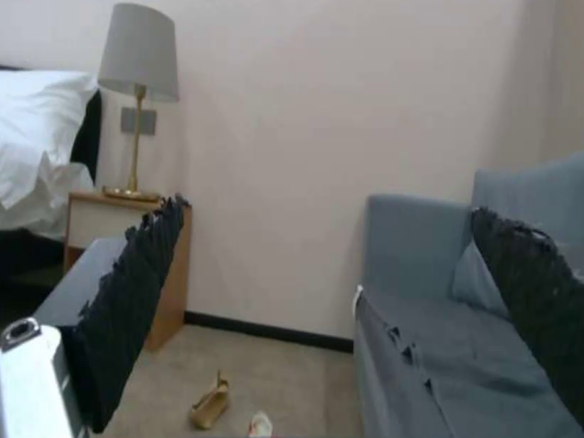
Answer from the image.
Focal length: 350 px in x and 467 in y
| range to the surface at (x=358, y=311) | 122.5 centimeters. |
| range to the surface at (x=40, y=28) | 175.1 centimeters. |
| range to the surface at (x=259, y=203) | 167.6 centimeters. |
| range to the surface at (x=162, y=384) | 119.1 centimeters. |
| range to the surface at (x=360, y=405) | 107.9 centimeters. |
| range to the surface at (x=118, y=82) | 140.5 centimeters. |
